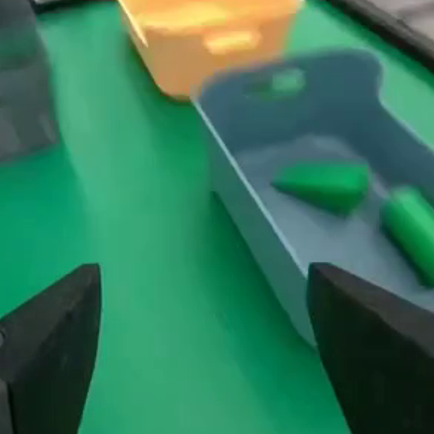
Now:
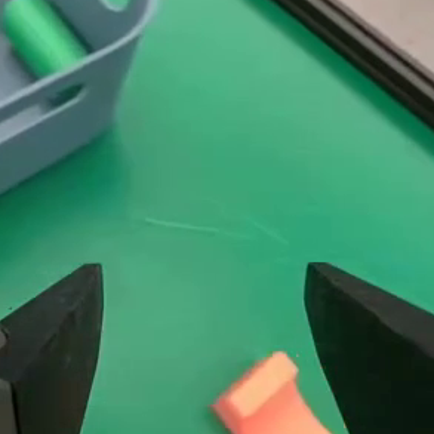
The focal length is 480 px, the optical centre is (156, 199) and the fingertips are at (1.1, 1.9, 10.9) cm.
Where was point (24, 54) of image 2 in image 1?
[403, 238]
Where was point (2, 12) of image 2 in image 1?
[370, 197]
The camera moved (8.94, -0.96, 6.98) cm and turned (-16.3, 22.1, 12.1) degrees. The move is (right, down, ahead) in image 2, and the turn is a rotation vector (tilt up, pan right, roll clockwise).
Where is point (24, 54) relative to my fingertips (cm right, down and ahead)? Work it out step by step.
Same point in image 1: (403, 238)
Lens distortion: small
Without the rotation = (403, 238) rotated by (16.3, -22.1, -12.1) degrees = (191, 72)
Disparity in x = 191 - 24 = 167 px
Pixels from centre = 191 - 156 = 35 px
Depth = (focal length × move right - pixels from centre × move ahead) / disparity = (480 × 8.94 - 35 × 6.98) / 167 = (4291.2 - 244.3) / 167 = 4046.9 / 167 = 24.2 cm
Right of the camera = (x - centre x) × depth / focal length = (24 - 156) × 24.2 / 480 = -6.7 cm
Down from the camera = (y - centre y) × depth / focal length = (54 - 199) × 24.2 / 480 = -7.3 cm
From the fingertips = (right, down, depth) - fingertips = (-6.7, -7.3, 24.2) - (1.1, 1.9, 10.9) = (-7.8, -9.2, 13.3) cm
If I closed now, would that point be between the fingertips? no
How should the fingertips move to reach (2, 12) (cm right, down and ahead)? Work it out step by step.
Same point in image 1: (370, 197)
Lens distortion: small
Without the rotation = (370, 197) rotated by (16.3, -22.1, -12.1) degrees = (158, 37)
Disparity in x = 158 - 2 = 156 px
Pixels from centre = 158 - 156 = 2 px
Depth = (focal length × move right - pixels from centre × move ahead) / disparity = (480 × 8.94 - 2 × 6.98) / 156 = (4291.2 - 13.96) / 156 = 4277.24 / 156 = 27.4 cm
Right of the camera ≈ -8.9 cm
Down from the camera ≈ -10.8 cm
From the fingertips = (right, down, depth) - fingertips = (-8.9, -10.8, 27.4) - (1.1, 1.9, 10.9) = (-10.0, -12.7, 16.5) cm
If I closed now, would that point be between the fingertips? no
